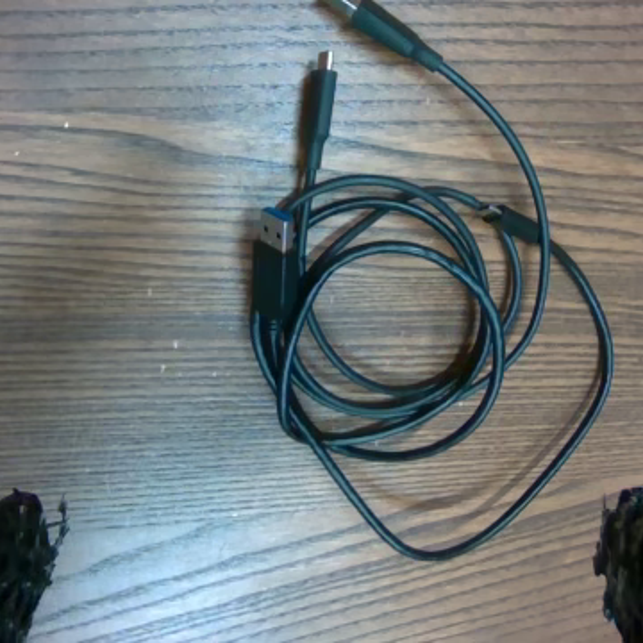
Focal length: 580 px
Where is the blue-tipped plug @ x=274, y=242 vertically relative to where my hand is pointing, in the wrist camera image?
up 8 mm
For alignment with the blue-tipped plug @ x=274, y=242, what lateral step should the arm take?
left 20 mm
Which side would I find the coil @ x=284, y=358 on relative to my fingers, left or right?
left
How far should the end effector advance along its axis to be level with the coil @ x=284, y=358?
123 mm
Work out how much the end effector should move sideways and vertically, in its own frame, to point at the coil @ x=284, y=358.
left 18 mm, down 38 mm
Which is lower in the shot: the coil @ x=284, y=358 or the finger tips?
the finger tips
